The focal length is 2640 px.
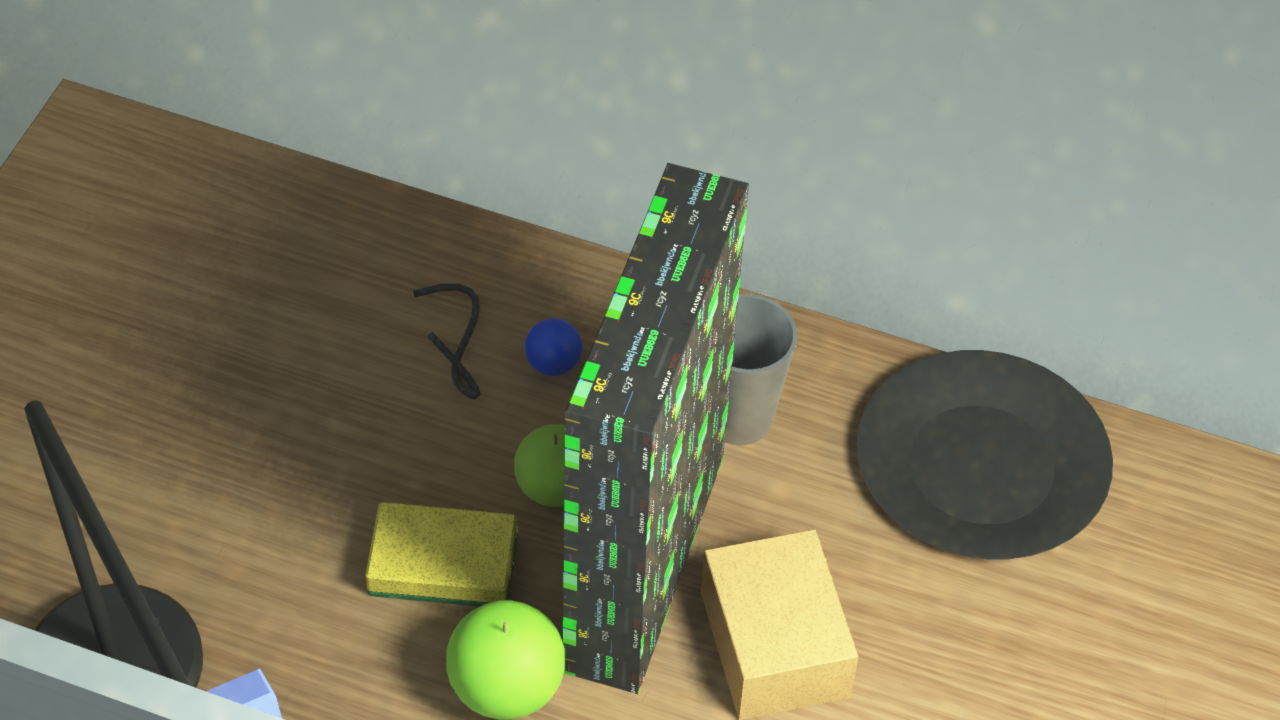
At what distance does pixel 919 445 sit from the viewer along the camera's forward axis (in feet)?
6.37

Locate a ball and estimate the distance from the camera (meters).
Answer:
(553, 347), 1.942 meters

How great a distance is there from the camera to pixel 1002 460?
193.4 centimetres

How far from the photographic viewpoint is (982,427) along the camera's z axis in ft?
6.40

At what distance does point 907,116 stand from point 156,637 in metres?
1.63

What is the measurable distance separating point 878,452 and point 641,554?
31.0 centimetres

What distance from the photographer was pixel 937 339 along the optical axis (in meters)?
2.77

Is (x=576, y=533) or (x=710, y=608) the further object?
(x=710, y=608)

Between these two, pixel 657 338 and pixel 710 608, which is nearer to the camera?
pixel 657 338

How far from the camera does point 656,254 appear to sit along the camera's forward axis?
1649mm

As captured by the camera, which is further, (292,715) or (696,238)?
(292,715)

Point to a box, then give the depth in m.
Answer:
[650,425], 1.569 m

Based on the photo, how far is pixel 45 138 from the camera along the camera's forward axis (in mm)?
2102

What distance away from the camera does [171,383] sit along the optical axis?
1.96 meters

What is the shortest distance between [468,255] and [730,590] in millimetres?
393

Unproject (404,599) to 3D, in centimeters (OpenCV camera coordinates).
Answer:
(-16.5, 16.8, 185.1)

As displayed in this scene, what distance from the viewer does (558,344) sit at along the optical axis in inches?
76.47

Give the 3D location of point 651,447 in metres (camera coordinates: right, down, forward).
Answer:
(0.007, 0.052, 1.576)

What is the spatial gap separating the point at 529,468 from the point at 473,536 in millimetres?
63
